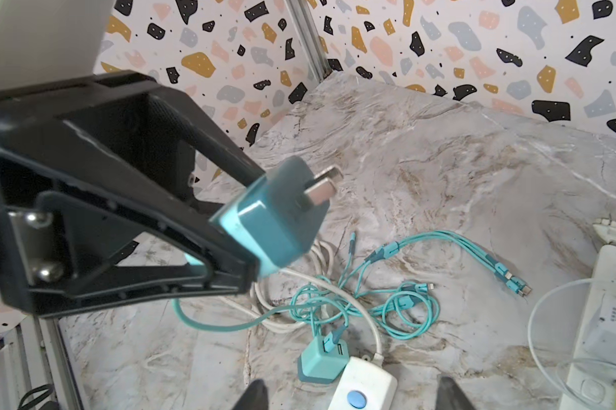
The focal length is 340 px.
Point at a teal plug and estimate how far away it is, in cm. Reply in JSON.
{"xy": [273, 219], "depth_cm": 11.1}
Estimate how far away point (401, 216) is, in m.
0.49
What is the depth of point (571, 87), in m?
0.48
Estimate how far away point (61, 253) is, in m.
0.12
